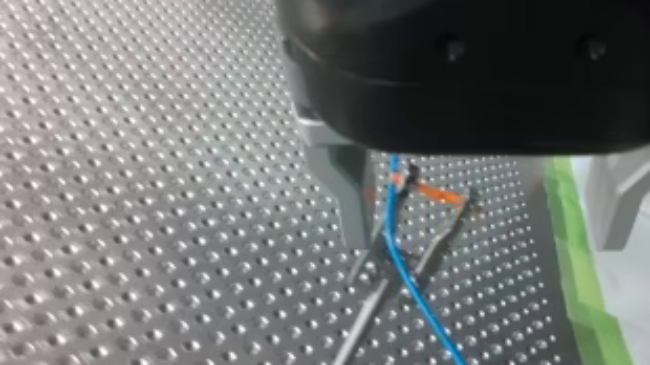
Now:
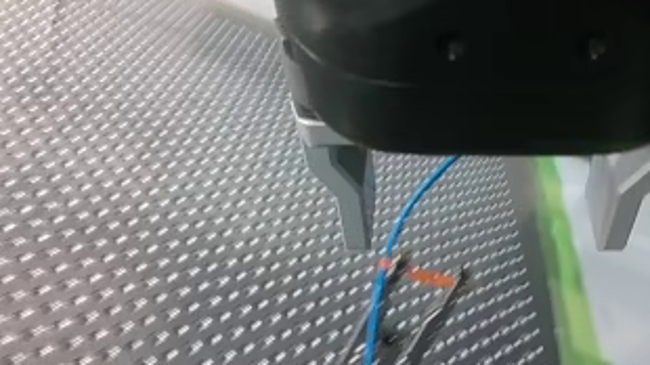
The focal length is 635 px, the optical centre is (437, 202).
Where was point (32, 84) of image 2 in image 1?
[36, 22]
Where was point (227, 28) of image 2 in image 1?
out of view
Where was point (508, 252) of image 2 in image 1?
[513, 210]
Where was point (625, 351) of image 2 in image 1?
[629, 309]
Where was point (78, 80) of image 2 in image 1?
[83, 21]
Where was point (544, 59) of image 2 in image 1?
on the gripper
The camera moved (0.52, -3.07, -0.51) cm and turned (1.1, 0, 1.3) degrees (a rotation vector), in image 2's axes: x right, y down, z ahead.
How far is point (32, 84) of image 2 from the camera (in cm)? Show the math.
Same point in image 1: (36, 22)
Lens distortion: small
With the camera's turn undone = (36, 22) rotated by (-1.1, 0, -1.3) degrees = (34, 44)
Parallax in y = 44 - 84 = -40 px
Pixels from centre = 44 - 202 = -158 px
Depth = (focal length × move down - pixels from centre × move ahead) / parallax = (635 × (-3.07) - (-158) × (-0.51)) / (-40) = (-1949.45 - 80.58) / (-40) = -2030.03 / (-40) = 50.8 cm
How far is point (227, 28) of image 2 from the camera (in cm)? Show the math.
Same point in image 1: out of view, so can't triangulate
Depth ≈ 75.8 cm
